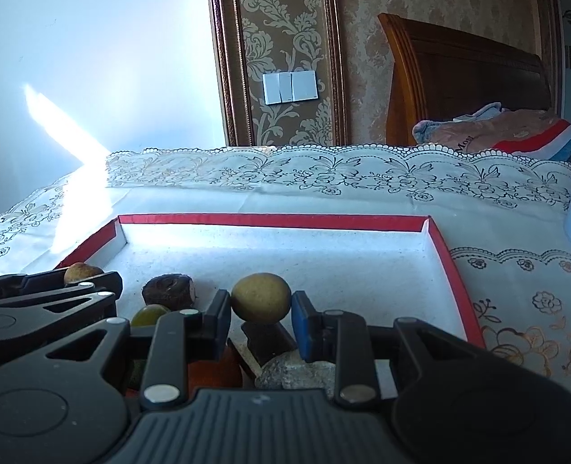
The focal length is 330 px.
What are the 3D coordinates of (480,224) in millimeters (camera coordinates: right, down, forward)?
(216, -5, 327)

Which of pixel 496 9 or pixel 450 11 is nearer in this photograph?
pixel 450 11

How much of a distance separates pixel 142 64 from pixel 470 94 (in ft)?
4.257

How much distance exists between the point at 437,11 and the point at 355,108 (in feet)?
2.266

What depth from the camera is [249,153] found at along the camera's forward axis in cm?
61.3

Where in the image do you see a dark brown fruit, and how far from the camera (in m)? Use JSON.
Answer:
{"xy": [169, 290], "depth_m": 0.233}

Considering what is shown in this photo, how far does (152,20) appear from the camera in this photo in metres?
0.702

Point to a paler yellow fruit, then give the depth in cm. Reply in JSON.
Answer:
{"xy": [261, 298], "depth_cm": 14.0}

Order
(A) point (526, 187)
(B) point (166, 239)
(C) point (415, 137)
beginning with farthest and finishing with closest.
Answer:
(C) point (415, 137)
(A) point (526, 187)
(B) point (166, 239)

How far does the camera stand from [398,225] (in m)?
0.286

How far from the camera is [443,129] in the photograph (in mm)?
997

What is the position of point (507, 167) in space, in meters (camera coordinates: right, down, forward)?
(0.380, -0.103, 0.473)

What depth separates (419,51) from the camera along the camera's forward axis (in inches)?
40.87

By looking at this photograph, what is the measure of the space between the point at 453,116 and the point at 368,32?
47.9 cm

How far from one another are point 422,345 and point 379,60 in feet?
4.069

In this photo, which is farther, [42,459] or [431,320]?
[431,320]

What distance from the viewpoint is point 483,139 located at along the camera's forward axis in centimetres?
93.1

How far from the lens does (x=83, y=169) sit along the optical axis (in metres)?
0.658

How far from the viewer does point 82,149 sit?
77.5cm
